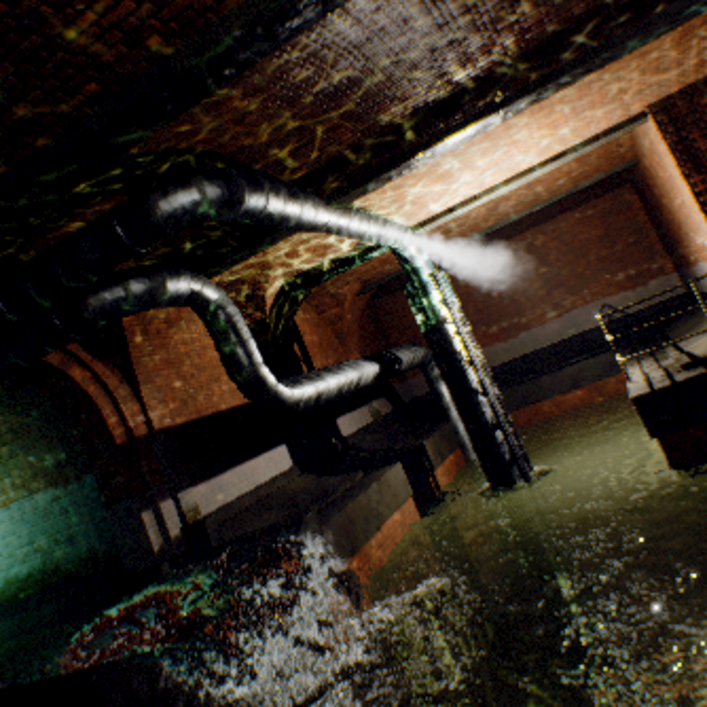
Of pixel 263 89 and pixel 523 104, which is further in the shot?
pixel 523 104

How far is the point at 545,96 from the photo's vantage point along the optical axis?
8.97 m

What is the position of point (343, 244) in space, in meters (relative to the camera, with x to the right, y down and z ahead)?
(-0.24, -2.33, 14.18)

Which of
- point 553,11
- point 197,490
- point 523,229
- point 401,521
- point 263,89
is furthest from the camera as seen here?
point 523,229

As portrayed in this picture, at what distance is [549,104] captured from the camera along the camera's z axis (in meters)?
11.2

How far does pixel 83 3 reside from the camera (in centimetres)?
403

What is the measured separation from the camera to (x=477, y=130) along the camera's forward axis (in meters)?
9.17

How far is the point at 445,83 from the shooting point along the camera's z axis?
26.4ft

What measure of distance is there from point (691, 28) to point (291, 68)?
7389mm

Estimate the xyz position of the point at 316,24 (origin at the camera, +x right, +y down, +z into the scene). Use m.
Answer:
(-0.31, -2.71, 5.34)

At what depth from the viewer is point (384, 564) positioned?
1204cm

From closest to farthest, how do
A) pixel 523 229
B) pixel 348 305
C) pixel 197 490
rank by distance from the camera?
pixel 197 490
pixel 348 305
pixel 523 229

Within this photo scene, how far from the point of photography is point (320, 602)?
32.2ft

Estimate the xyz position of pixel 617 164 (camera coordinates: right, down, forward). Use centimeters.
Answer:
(659, -485, 1751)

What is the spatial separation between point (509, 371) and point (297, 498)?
39.6 feet

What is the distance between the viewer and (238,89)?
5.97m

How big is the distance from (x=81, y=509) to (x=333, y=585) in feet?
15.7

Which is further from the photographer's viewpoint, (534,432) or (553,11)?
(534,432)

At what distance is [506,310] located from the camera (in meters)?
23.7

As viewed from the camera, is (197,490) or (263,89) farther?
(197,490)

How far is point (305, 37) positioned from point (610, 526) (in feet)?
60.9

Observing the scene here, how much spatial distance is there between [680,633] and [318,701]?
845cm

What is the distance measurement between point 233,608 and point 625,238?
17995mm
